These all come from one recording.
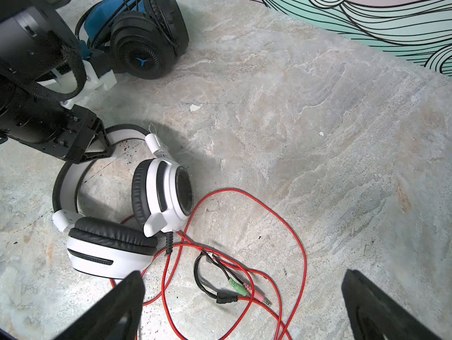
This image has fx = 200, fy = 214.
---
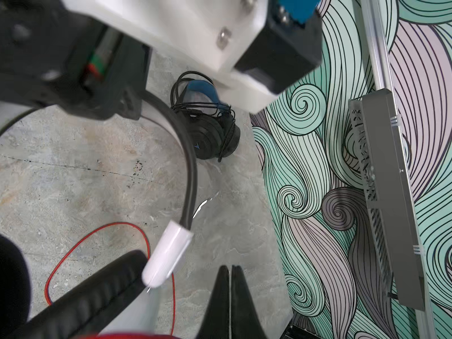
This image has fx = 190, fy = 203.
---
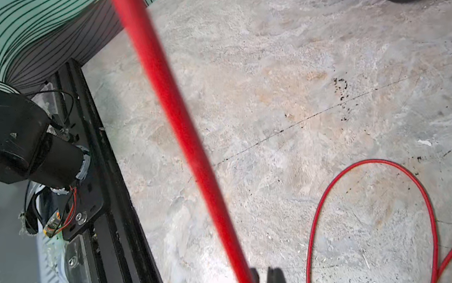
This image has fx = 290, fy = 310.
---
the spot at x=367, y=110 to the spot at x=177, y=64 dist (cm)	31.9
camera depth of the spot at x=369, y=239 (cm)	24.5
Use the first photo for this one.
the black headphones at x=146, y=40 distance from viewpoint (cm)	34.0
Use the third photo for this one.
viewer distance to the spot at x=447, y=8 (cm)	29.1
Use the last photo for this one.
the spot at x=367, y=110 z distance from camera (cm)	29.2
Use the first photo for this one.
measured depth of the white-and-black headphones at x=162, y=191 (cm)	25.6
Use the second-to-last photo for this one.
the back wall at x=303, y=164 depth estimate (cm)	62.0
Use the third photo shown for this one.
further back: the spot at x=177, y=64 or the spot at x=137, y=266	spot at x=177, y=64
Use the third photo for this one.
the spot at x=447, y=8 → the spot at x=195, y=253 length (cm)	38.4
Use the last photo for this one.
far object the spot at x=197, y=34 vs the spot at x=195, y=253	spot at x=197, y=34
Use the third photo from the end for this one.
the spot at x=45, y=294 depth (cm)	31.5
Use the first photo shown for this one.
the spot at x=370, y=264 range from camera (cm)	30.1
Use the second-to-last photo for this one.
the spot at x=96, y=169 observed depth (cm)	35.8
